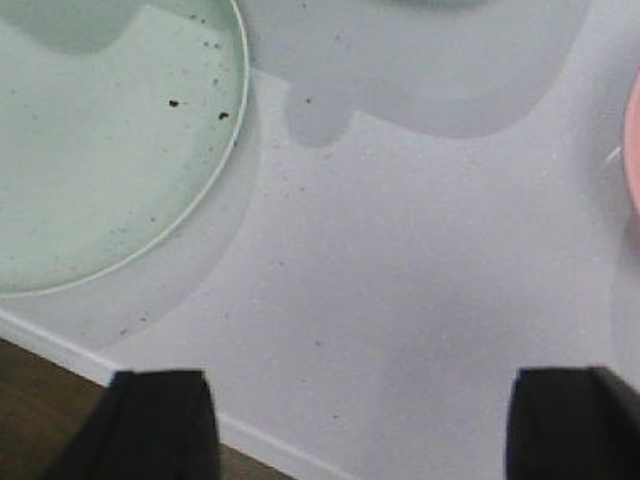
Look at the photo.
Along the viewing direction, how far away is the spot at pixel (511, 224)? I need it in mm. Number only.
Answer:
338
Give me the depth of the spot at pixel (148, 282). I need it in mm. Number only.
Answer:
353
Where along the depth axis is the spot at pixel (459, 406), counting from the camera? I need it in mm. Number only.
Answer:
320
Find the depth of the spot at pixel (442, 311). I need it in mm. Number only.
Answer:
332
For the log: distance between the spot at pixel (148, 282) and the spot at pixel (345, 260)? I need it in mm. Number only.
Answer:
84
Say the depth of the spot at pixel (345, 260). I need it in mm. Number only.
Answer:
343
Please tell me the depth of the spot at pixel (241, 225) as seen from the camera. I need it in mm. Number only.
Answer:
354
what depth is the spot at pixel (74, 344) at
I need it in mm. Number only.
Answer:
351
